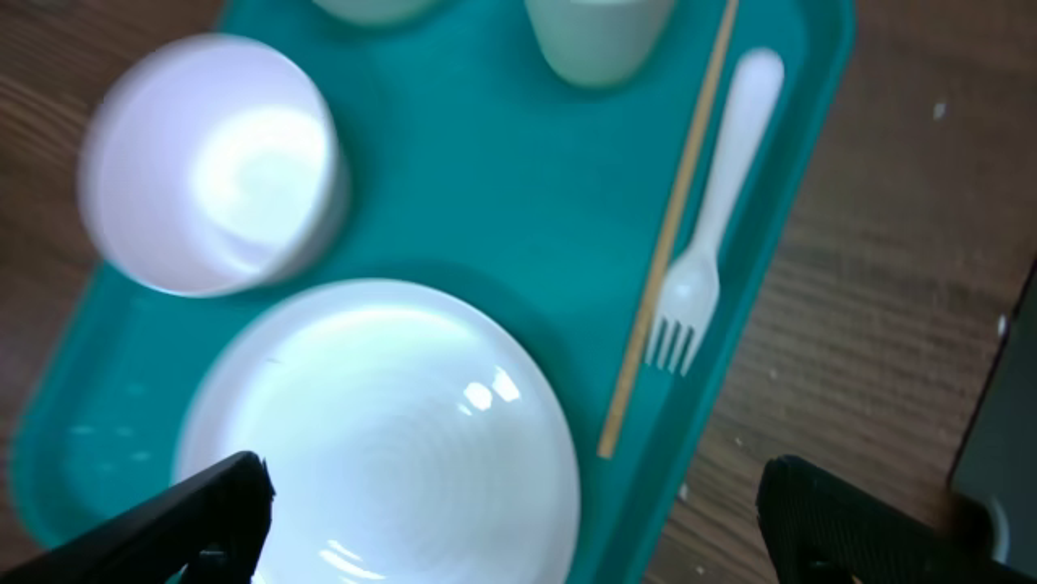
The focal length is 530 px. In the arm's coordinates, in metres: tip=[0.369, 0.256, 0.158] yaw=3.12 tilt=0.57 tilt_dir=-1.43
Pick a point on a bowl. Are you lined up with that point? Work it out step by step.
Bowl: pixel (214, 179)
Going straight down, the gripper lands at: (547, 410)
Offset right in the image: about -0.177 m
Offset up in the image: about 0.116 m
Image right, in the arm's axes = (cos(yaw), sin(yaw)) = (cos(3.12), sin(3.12)) = (-1.000, 0.022)
Image up, in the arm's axes = (-sin(yaw), cos(yaw)) = (-0.022, -1.000)
Move = offset right * image right + offset up * image up = -0.177 * (-1.000, 0.022) + 0.116 * (-0.022, -1.000) = (0.174, -0.120) m
Goal = tip + move = (0.369, 0.256) + (0.174, -0.120) = (0.543, 0.136) m
Length of the move = sqrt(0.174^2 + (-0.120)^2) = 0.211 m
Lined up (within 0.02 m)? 0.211 >= 0.02, so no
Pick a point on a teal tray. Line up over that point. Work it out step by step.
Teal tray: pixel (512, 164)
Going straight down, the gripper lands at: (547, 410)
Offset right in the image: about -0.018 m
Offset up in the image: about 0.121 m
Image right, in the arm's axes = (cos(yaw), sin(yaw)) = (cos(3.12), sin(3.12)) = (-1.000, 0.022)
Image up, in the arm's axes = (-sin(yaw), cos(yaw)) = (-0.022, -1.000)
Move = offset right * image right + offset up * image up = -0.018 * (-1.000, 0.022) + 0.121 * (-0.022, -1.000) = (0.015, -0.121) m
Goal = tip + move = (0.369, 0.256) + (0.015, -0.121) = (0.384, 0.135) m
Length of the move = sqrt(0.015^2 + (-0.121)^2) = 0.122 m
Lined up before the move (within 0.02 m)? 0.122 >= 0.02, so no
